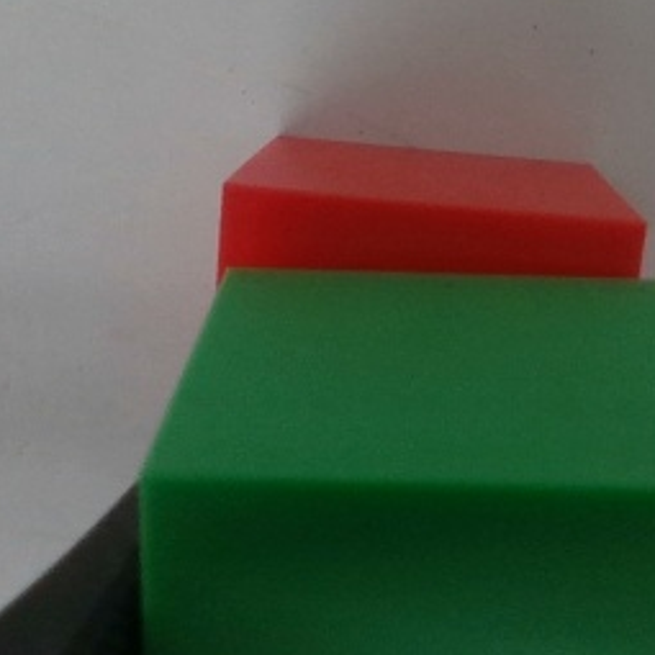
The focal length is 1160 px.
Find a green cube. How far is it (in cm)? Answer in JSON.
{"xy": [471, 494], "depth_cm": 9.5}
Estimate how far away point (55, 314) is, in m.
0.190
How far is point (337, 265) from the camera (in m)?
0.154
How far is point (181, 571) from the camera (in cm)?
9.4
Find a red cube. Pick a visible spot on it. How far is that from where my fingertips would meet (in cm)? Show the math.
Where the fingertips would meet: pixel (445, 570), depth ≈ 11.9 cm
Red cube: pixel (432, 217), depth ≈ 15.6 cm
Forward = object depth − fingertip depth = 15.6 − 11.9 = 3.7 cm
Right of the fingertips ≈ 0.0 cm
Down from the fingertips ≈ -3.7 cm
Distance = √(forward² + right² + down²) = √(3.7² + 0.0² + (-3.7)²) = 5.2 cm
